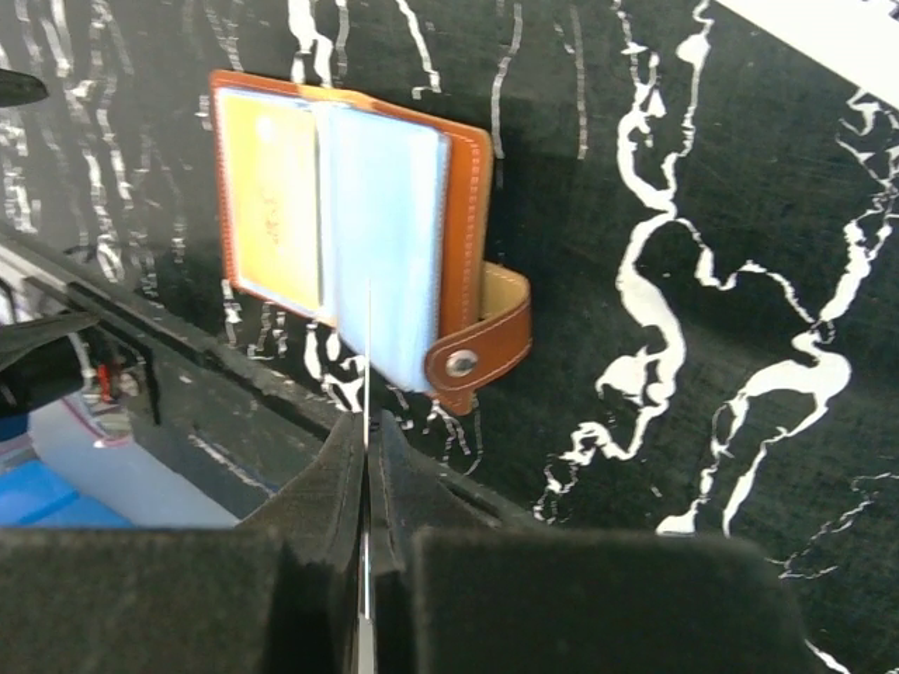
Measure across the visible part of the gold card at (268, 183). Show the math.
True size ≈ 9.1 cm
Edges: (265, 94), (273, 299)
Apparent size = √((273 − 265)² + (299 − 94)²) = 205 px
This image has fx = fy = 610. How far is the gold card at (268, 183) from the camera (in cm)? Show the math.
Depth = focal length × true size ÷ apparent size = 610 × 9.1 ÷ 205 = 27.1 cm
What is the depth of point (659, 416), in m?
0.199
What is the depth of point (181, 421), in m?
0.447
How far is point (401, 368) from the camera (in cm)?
22.8
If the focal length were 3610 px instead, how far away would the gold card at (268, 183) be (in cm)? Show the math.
Depth = focal length × true size ÷ apparent size = 3610 × 9.1 ÷ 205 = 160.2 cm
